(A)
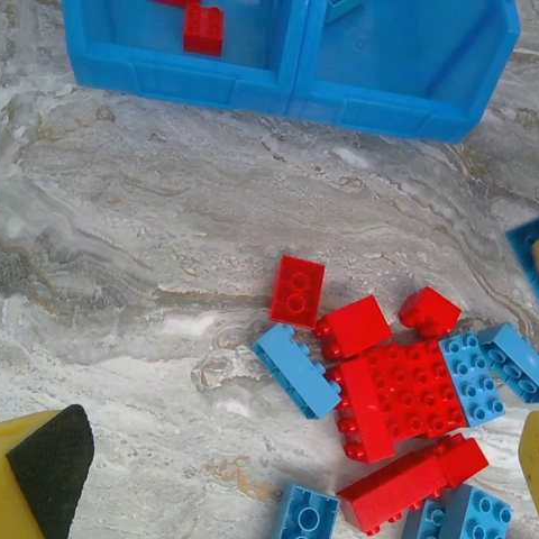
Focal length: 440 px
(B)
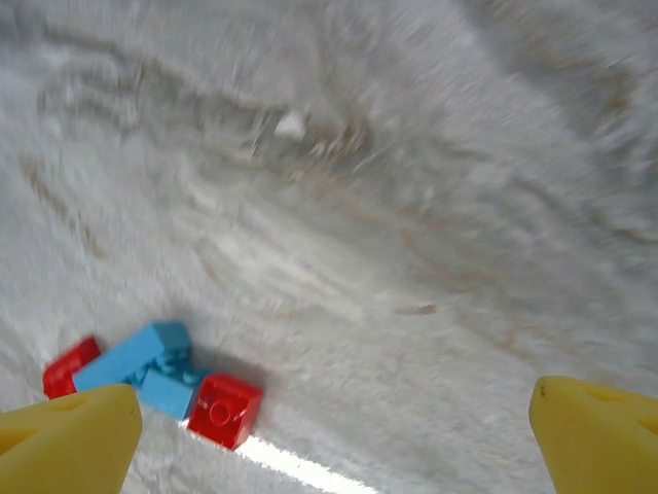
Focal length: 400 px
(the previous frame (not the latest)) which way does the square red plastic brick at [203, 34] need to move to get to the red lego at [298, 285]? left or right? right
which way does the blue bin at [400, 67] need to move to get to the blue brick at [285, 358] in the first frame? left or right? left
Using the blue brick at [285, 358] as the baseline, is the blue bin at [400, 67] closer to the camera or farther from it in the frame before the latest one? farther
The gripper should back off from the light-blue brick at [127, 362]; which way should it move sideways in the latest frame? right
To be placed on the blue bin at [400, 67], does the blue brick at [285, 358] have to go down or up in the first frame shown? up
